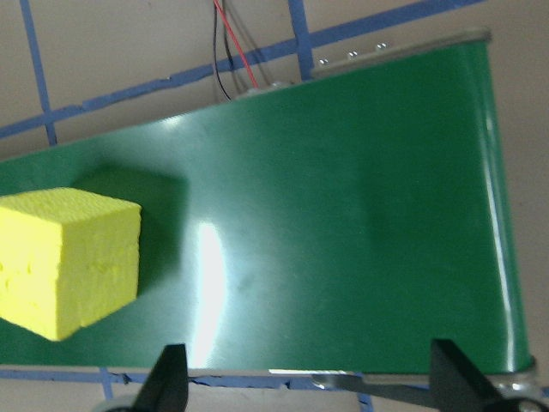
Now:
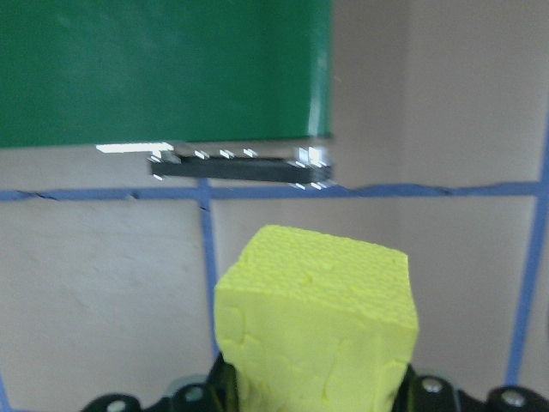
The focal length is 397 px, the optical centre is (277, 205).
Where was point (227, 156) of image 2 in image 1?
hidden
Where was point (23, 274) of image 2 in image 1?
out of view
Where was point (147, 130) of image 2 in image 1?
[323, 359]
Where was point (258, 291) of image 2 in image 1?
out of view
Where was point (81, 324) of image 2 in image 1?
out of view
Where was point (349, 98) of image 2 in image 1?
[531, 286]
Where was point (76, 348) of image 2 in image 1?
out of view
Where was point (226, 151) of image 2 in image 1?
hidden
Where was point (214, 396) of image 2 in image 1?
on the gripper
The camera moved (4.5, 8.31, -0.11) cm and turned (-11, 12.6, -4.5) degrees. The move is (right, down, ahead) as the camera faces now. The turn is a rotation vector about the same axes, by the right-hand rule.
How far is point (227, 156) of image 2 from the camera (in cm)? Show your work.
In image 1: hidden, so can't triangulate
Depth ≈ 25.9 cm
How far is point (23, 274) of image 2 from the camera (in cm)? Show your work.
In image 1: out of view, so can't triangulate
Depth ≈ 36.1 cm
